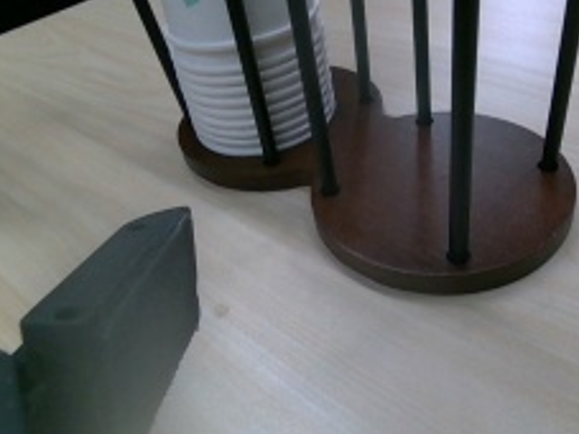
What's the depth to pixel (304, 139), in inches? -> Roughly 10.4 in from the viewpoint.
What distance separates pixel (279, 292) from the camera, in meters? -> About 0.210 m.
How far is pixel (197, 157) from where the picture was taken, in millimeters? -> Estimated at 271 mm.
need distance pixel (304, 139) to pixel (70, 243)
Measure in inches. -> The distance is about 4.5 in.
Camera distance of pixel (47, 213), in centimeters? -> Roughly 27.9 cm from the viewpoint.
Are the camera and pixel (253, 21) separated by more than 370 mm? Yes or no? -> No
